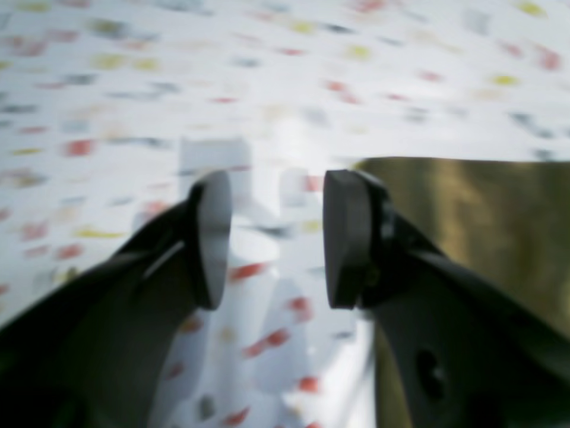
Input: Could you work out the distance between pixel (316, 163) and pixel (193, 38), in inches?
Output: approximately 4.2 inches
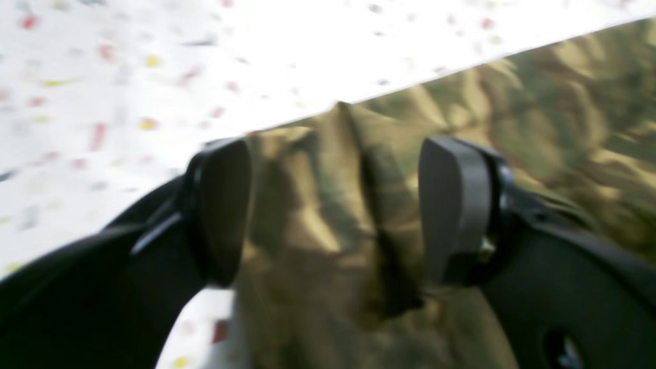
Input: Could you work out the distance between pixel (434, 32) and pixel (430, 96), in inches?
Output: approximately 1.8 inches
